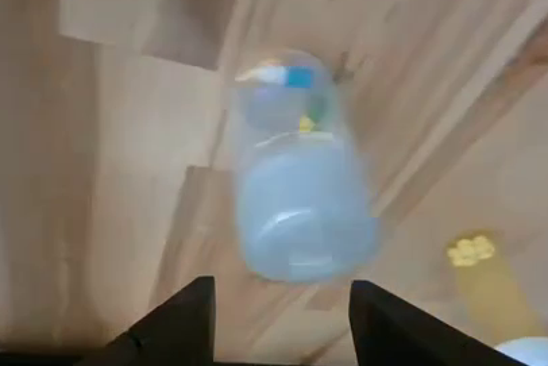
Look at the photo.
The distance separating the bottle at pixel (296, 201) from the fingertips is 2.7 cm.
